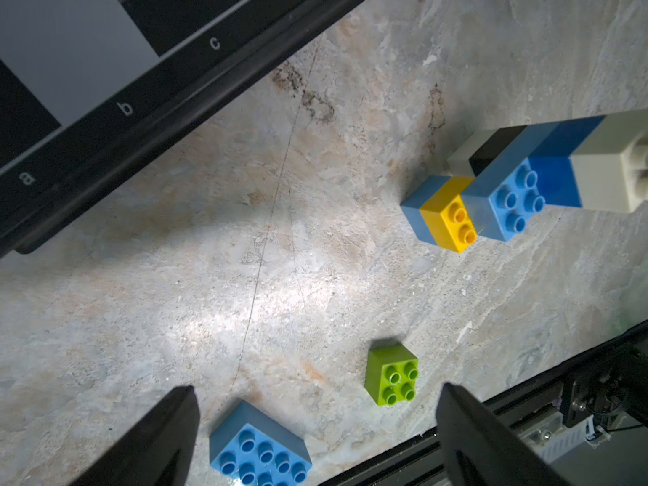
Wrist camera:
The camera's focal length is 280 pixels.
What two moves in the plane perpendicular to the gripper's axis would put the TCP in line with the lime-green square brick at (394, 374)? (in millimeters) 56 millimeters to the right; 84 millimeters down.
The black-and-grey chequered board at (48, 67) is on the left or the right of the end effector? Left.
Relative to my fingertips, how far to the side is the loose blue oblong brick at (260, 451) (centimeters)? 3.4 centimeters to the left.
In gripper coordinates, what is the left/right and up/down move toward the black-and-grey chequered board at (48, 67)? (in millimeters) 87 millimeters to the left; 93 millimeters up.
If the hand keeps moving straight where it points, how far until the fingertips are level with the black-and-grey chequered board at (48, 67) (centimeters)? About 4.3 centimeters.
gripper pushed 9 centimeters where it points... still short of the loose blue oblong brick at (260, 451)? No.
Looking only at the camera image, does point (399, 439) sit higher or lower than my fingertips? Lower.
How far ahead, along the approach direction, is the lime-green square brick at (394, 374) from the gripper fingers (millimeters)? About 77 millimeters.
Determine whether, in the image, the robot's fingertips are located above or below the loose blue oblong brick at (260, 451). Above.
